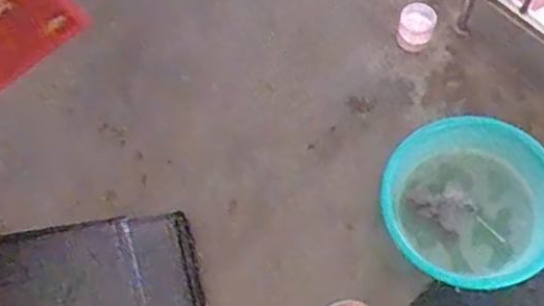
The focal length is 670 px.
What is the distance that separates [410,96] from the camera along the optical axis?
1.636 m

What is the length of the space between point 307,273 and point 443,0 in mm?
802

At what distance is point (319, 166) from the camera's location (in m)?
1.691

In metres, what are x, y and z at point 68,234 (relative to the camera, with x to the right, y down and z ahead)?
(-0.432, 0.174, 1.432)

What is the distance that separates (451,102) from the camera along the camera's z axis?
5.297 feet

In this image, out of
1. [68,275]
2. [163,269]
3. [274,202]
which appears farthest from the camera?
[274,202]

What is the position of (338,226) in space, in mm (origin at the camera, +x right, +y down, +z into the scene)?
(172, 191, 1749)

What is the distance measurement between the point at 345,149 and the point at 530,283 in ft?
1.733

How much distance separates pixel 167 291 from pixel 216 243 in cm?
26.7

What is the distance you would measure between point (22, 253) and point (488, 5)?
1198 mm

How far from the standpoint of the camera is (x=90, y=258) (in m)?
1.435

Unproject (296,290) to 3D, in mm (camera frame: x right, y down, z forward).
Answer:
(66, 370, 1801)

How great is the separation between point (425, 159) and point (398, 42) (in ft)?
1.022

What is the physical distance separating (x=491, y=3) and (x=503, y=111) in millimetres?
262

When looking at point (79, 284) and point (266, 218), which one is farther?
point (266, 218)

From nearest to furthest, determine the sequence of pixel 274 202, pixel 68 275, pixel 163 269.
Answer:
1. pixel 68 275
2. pixel 163 269
3. pixel 274 202

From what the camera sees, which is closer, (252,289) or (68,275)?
(68,275)

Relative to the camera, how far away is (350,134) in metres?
1.648

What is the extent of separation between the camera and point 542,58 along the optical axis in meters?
1.549

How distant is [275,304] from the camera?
179.9cm

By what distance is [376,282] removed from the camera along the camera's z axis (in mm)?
1761

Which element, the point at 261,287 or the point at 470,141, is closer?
the point at 470,141

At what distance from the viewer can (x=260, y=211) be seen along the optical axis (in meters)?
1.767
